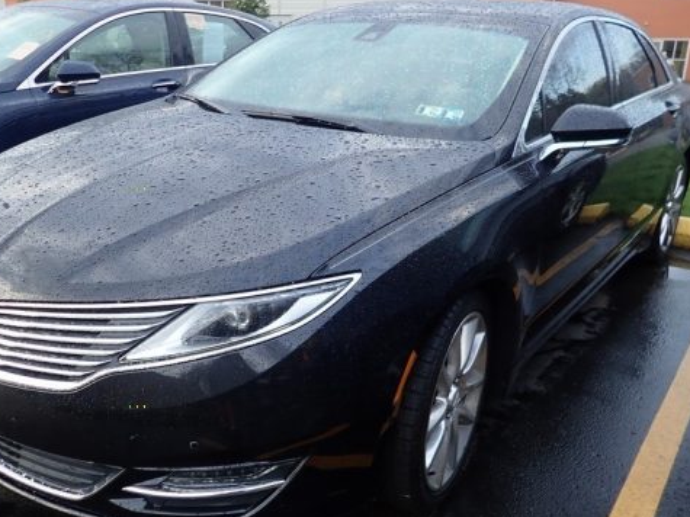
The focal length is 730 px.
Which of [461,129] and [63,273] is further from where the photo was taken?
[461,129]

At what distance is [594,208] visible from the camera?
3.39 m

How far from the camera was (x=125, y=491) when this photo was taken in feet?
6.18

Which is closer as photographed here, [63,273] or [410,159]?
[63,273]

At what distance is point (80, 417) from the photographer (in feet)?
5.94

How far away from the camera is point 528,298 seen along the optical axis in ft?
9.09

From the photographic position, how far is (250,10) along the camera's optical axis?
24.4 metres

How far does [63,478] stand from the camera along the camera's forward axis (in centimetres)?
194

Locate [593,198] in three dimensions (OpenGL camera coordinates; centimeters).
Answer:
(111, 27, -334)

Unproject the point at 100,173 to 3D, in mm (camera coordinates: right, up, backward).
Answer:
(-841, 293, -2465)

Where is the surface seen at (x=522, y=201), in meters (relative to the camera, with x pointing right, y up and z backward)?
(0.63, 0.21, -2.64)

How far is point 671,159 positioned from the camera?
463cm

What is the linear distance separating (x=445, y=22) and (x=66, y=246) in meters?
2.10

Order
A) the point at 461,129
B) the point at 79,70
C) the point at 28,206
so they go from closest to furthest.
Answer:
the point at 28,206 → the point at 461,129 → the point at 79,70

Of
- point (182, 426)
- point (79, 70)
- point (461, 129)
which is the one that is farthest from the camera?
point (79, 70)

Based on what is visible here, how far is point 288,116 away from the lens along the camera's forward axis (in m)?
2.98

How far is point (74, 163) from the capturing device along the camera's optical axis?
2.59m

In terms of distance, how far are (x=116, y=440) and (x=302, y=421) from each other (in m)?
0.47

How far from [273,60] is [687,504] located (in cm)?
254

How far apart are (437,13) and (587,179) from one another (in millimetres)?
1040

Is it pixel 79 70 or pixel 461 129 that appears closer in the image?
pixel 461 129

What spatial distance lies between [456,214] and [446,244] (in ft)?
0.48

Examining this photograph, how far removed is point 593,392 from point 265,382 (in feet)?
6.91
